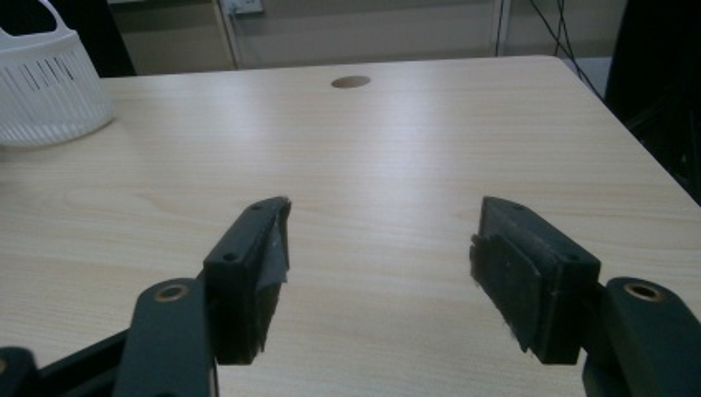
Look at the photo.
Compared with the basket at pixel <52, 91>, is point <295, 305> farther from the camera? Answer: no
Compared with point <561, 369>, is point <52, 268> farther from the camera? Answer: yes
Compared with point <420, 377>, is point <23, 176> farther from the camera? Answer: yes
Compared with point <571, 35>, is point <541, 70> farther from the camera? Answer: no
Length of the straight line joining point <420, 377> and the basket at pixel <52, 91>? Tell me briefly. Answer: My estimate is 42.0 cm.
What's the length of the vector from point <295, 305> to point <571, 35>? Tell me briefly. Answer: The distance is about 163.0 cm.
